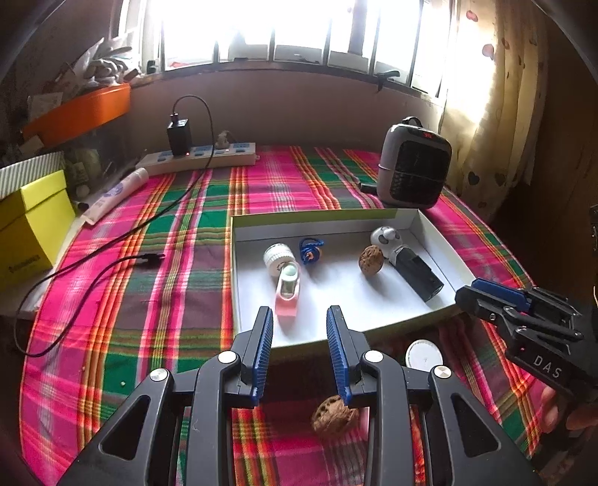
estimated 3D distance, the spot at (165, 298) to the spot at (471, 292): 26 cm.
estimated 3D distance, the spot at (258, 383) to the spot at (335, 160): 49 cm.
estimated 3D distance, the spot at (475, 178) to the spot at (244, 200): 78 cm.
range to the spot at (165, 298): 19 cm.
